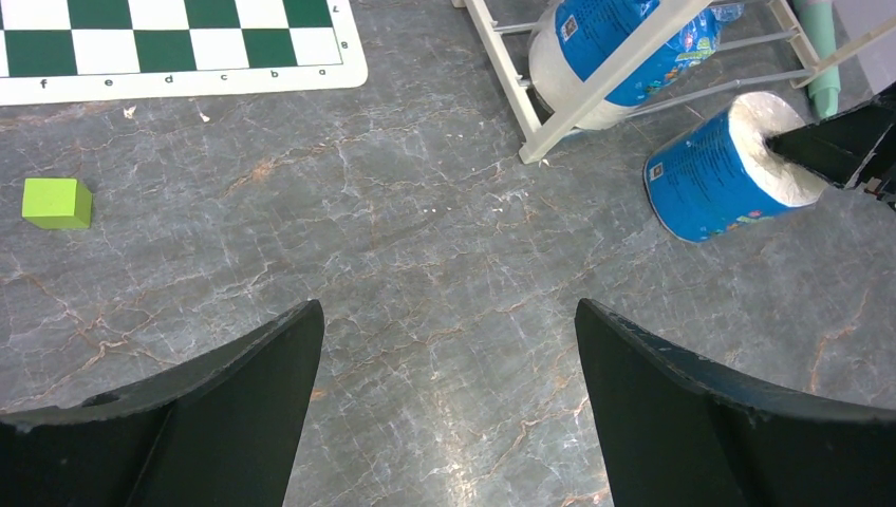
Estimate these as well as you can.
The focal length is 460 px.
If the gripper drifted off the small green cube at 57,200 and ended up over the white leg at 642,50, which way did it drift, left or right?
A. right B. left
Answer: A.
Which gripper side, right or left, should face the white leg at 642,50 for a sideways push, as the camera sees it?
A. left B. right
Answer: B.
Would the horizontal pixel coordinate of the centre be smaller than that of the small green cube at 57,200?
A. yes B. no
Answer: B.
